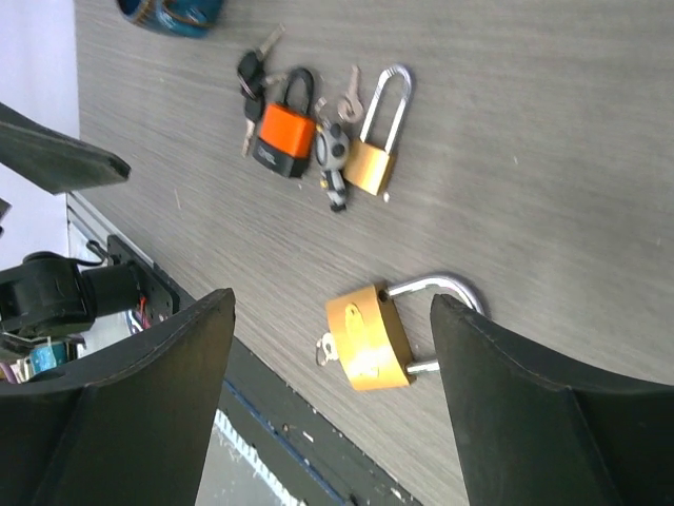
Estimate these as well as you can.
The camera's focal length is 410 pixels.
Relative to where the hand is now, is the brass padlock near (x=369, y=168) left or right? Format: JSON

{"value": "right"}

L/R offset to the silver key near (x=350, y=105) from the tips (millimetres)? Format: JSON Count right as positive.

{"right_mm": 9}

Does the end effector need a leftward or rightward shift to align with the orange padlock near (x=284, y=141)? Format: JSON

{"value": "left"}

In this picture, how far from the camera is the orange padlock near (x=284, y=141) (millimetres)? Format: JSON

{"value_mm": 286}

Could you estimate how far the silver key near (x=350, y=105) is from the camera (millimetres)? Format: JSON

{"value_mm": 263}

